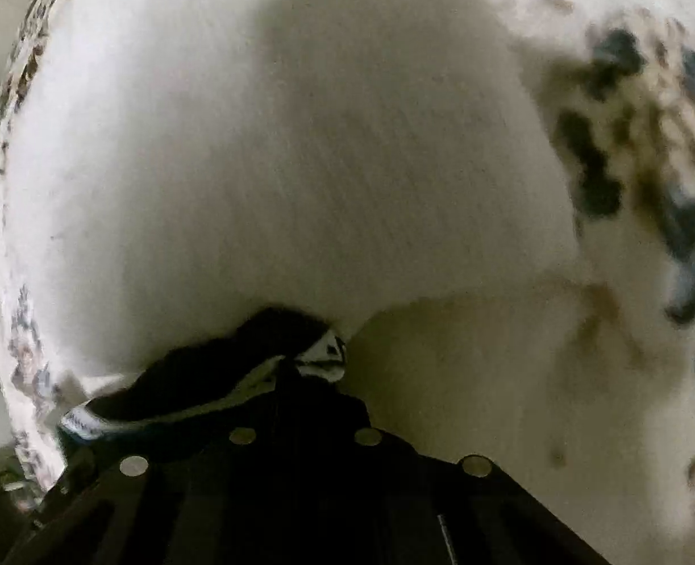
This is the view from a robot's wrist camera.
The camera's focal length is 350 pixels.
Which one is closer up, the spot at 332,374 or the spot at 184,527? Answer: spot at 184,527
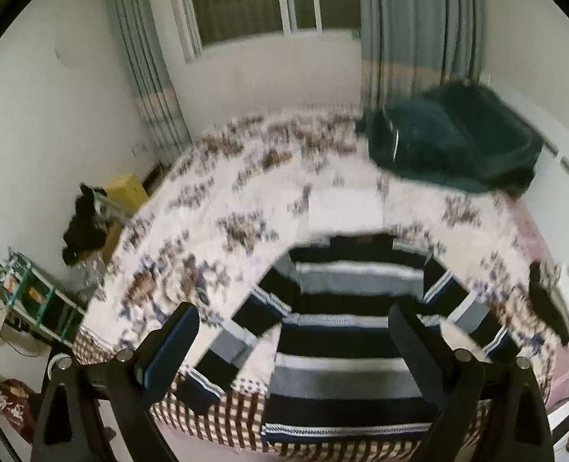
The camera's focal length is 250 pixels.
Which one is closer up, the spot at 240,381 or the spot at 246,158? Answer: spot at 240,381
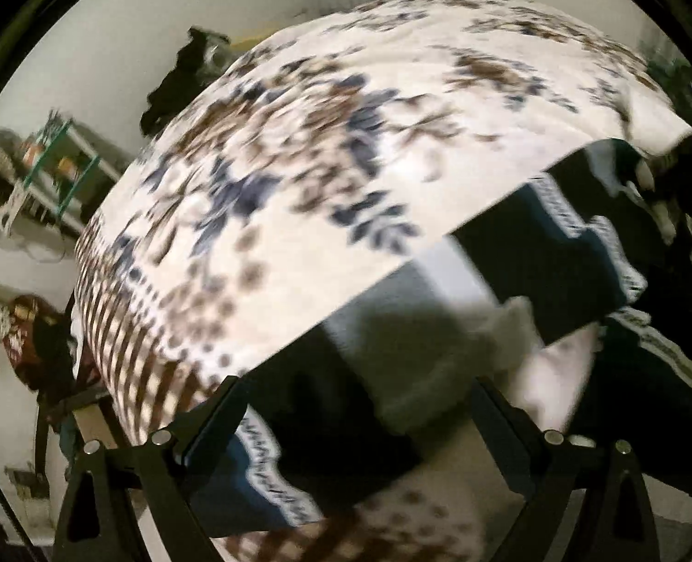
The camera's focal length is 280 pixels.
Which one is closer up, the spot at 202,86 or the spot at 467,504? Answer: spot at 467,504
